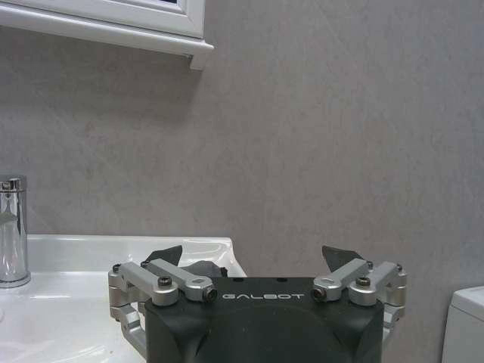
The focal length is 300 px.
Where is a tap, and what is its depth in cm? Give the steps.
Pixel: (13, 268)
Opposite edges: (15, 175), (15, 286)
Apparent size = 286 − 175 = 111 px
Actual size ≈ 19.3 cm
Depth = focal length × actual size ÷ apparent size = 300 × 19.3 ÷ 111 = 52.2 cm
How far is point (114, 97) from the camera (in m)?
0.596
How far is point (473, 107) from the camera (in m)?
0.834
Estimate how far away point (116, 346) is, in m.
0.477
